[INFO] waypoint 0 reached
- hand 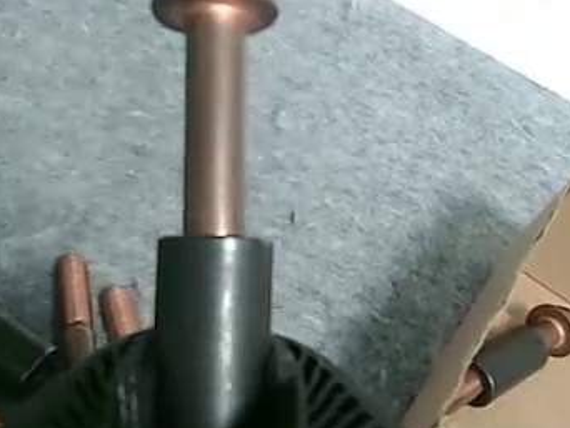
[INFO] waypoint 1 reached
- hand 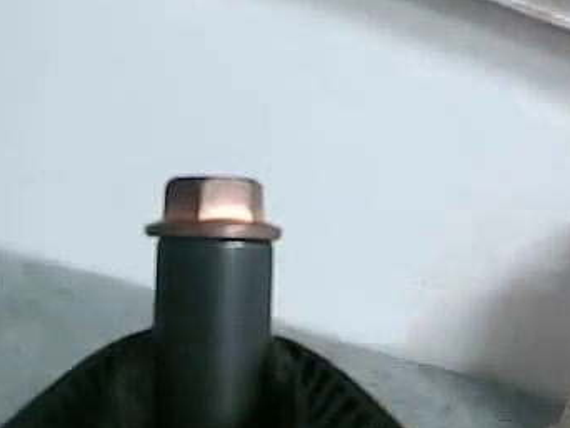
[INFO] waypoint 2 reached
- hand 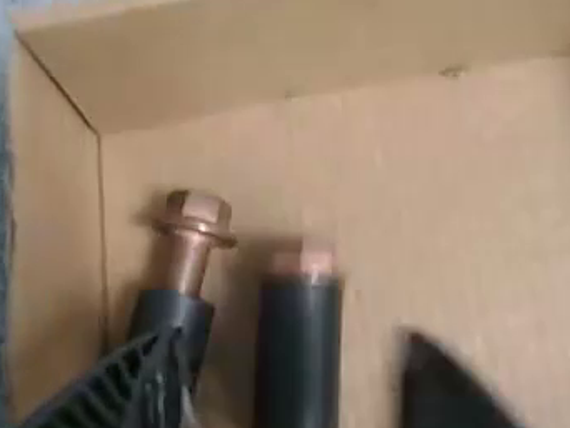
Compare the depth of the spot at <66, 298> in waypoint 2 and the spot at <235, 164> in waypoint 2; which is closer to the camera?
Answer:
the spot at <66, 298> in waypoint 2
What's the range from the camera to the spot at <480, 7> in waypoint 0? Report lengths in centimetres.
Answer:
44.3cm
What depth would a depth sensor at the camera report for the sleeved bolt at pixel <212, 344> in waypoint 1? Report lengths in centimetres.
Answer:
11.3cm
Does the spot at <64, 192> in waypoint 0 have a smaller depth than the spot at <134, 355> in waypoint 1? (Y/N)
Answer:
N
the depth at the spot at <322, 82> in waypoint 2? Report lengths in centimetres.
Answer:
19.1cm
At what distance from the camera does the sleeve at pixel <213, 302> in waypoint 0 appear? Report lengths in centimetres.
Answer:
11.2cm
